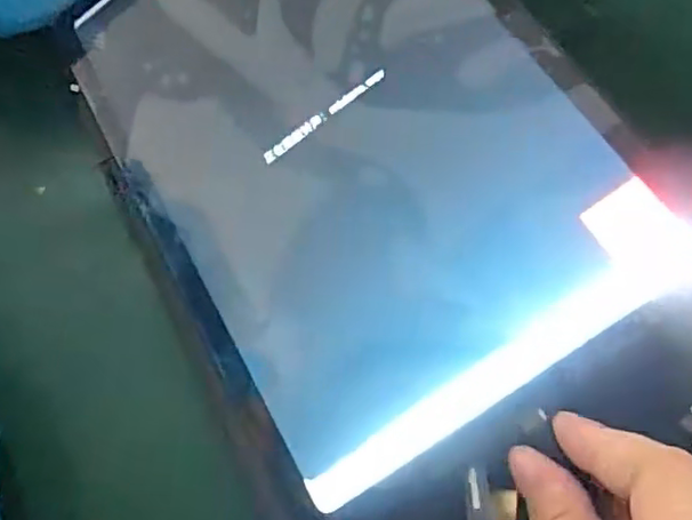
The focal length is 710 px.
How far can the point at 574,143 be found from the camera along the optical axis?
219 millimetres

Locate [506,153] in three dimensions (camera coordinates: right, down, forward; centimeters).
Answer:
(5.1, -3.5, 22.5)

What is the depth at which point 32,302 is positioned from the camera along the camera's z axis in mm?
283

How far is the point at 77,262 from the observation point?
28.5 cm

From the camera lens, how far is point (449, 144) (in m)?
0.23

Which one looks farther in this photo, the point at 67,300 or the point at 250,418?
the point at 67,300

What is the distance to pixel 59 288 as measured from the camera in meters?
0.28

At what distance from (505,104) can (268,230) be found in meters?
0.09

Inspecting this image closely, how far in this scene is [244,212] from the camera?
25.4 cm

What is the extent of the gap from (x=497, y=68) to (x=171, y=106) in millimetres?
124

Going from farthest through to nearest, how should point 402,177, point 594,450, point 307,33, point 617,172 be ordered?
point 307,33 → point 402,177 → point 617,172 → point 594,450

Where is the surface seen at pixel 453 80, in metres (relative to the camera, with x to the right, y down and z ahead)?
(0.036, -0.061, 0.236)

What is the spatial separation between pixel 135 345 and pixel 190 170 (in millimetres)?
67

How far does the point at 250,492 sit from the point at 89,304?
3.90 inches

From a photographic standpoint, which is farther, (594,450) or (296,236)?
(296,236)

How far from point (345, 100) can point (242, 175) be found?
1.80 inches

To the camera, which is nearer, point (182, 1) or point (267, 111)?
point (267, 111)

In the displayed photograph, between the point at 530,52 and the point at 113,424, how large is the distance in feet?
0.63

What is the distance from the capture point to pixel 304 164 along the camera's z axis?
0.25 m

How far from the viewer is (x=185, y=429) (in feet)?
0.80

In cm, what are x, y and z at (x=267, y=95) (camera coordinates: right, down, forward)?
(-2.9, -6.1, 25.8)

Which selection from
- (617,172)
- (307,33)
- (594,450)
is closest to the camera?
(594,450)

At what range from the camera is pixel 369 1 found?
0.830ft
